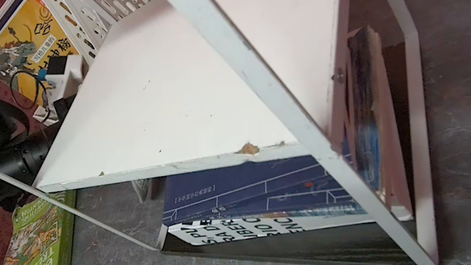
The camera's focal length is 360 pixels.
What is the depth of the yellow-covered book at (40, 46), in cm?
62.9
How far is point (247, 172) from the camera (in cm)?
30.1
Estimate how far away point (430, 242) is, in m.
0.252
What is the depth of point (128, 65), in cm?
33.7
